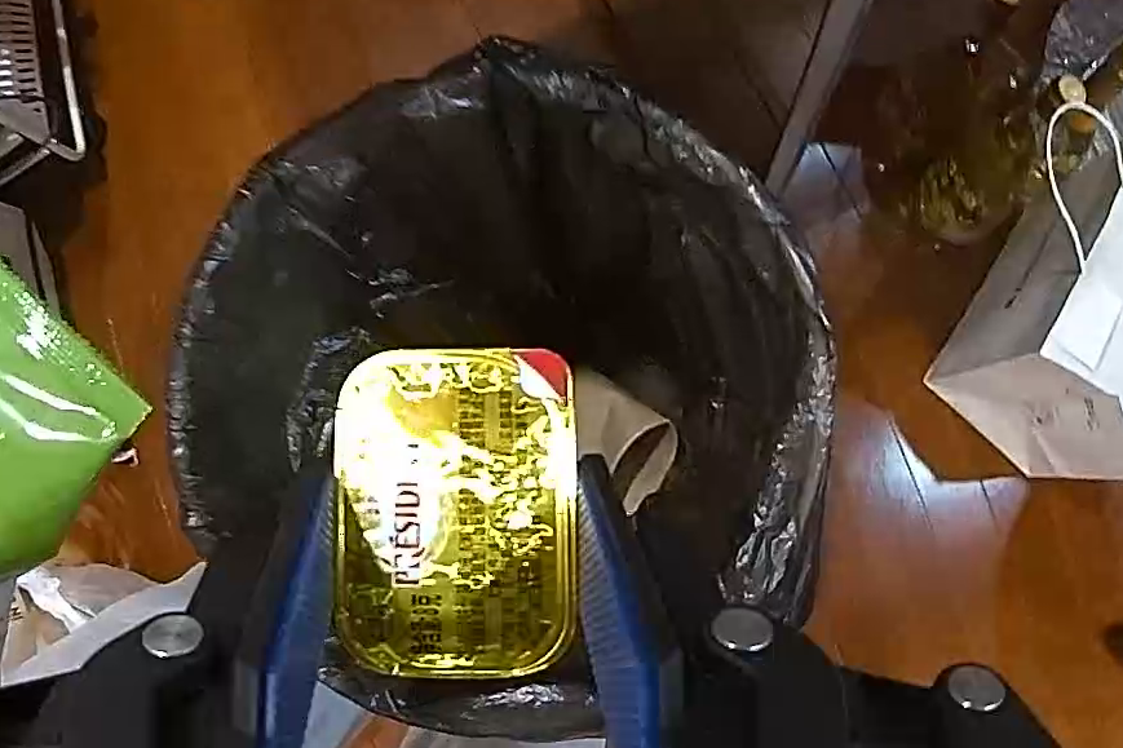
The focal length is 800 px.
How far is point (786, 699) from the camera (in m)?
0.065
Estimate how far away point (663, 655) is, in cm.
7.4
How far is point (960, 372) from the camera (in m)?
0.615
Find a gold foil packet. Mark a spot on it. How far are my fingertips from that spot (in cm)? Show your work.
Where the fingertips would meet: pixel (462, 515), depth ≈ 12.9 cm
Gold foil packet: pixel (454, 448), depth ≈ 11.4 cm
Forward = object depth − fingertip depth = 11.4 − 12.9 = -1.5 cm
Right of the fingertips ≈ -0.1 cm
Down from the fingertips ≈ -1.4 cm
Straight-line distance = √(forward² + right² + down²) = √((-1.5)² + (-0.1)² + (-1.4)²) = 2.1 cm
